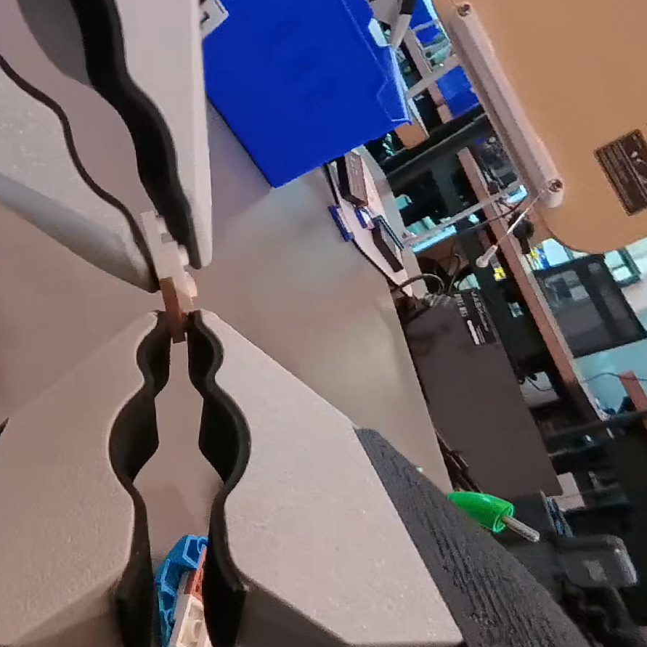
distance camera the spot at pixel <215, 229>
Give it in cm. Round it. 33 cm
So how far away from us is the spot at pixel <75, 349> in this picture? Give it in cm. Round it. 19 cm
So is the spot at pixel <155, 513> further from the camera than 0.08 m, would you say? Yes
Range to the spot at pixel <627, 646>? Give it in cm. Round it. 211 cm
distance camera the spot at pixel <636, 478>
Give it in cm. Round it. 166 cm
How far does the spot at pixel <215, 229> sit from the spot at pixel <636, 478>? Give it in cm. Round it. 162 cm
